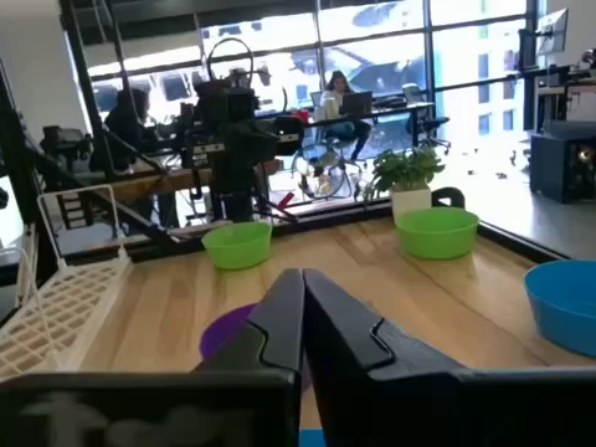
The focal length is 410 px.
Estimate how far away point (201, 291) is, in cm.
59.2
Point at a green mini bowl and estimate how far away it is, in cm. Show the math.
Pixel: (424, 240)
Edges: (399, 233), (476, 233)
Size in the image = 476 - 399 = 77 px
True size ~ 10.3 cm
Depth = focal length * true size / size in the image = 410 * 10.3 / 77 = 54.8 cm
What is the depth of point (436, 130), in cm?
455.1
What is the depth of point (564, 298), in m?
0.409
